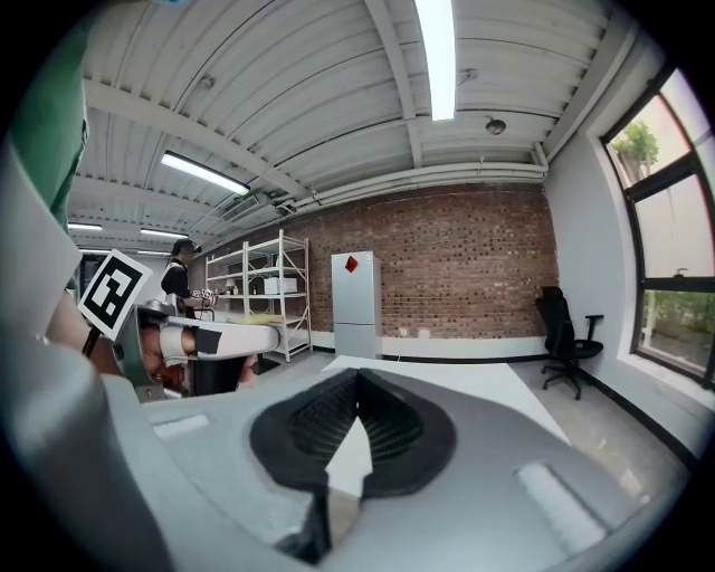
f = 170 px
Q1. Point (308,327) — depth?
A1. approximately 276 cm

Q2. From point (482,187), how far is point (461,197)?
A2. approximately 34 cm

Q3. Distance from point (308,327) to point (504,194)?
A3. approximately 361 cm

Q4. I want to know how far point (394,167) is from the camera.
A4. approximately 213 cm

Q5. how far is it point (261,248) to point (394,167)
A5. approximately 245 cm

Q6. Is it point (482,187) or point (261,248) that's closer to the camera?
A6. point (482,187)

